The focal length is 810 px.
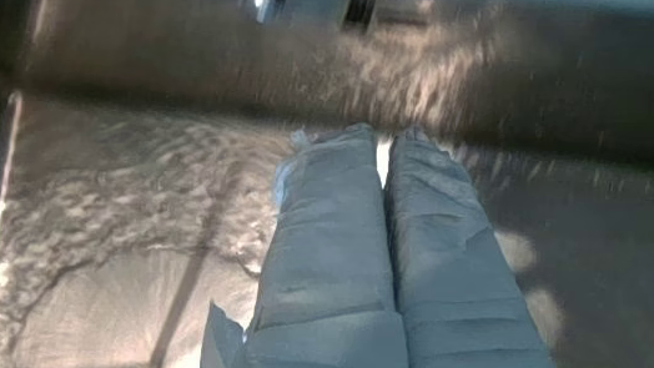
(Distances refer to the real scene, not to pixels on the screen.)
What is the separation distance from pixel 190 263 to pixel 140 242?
0.034 m

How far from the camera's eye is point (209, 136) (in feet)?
1.602

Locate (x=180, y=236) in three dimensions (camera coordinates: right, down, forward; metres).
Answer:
(-0.089, 0.032, 0.482)

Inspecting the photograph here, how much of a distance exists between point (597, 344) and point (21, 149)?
1.190ft

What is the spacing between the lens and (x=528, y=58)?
1.044 feet

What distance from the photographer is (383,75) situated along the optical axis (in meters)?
0.377

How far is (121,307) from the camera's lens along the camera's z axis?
0.481 meters

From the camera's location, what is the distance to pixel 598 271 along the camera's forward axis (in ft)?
1.457

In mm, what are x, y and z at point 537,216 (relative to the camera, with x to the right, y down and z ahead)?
(117, 18, 451)

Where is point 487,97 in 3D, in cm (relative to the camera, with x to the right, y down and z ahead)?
(7.4, -3.9, 37.5)

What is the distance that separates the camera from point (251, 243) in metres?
0.477

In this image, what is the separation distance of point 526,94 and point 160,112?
231 millimetres

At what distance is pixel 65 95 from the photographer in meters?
0.499

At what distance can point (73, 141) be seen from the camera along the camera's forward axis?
50.0 centimetres

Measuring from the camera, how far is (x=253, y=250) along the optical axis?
47.6 centimetres

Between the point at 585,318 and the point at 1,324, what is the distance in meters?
0.346
